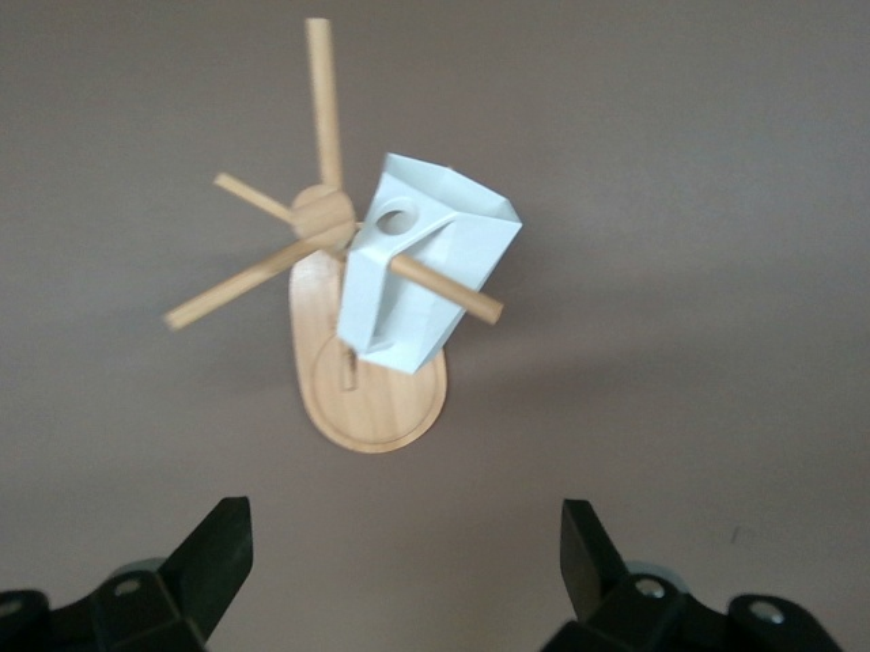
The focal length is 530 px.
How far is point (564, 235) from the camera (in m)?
0.521
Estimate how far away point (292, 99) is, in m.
0.483
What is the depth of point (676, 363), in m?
0.543
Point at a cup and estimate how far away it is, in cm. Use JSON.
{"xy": [469, 231], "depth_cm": 25.1}
